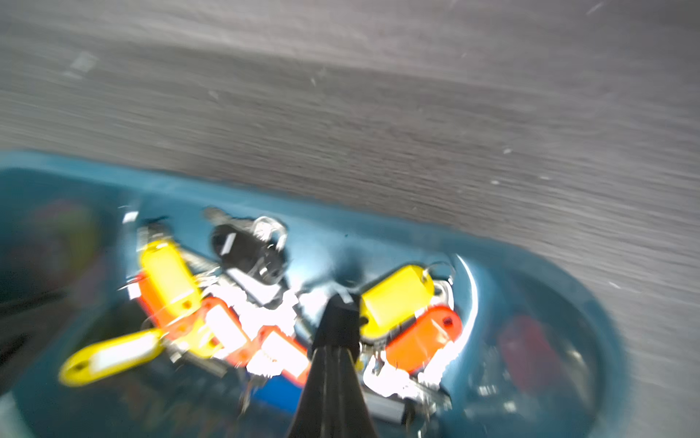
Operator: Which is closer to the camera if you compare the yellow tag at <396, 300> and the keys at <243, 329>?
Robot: The yellow tag
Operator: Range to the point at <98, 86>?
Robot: 14.5 centimetres
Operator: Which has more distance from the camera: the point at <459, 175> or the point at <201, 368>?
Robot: The point at <201, 368>
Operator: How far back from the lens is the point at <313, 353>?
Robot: 8.9 centimetres
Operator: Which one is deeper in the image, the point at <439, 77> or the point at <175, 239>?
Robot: The point at <175, 239>
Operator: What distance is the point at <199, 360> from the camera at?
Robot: 16.9 centimetres
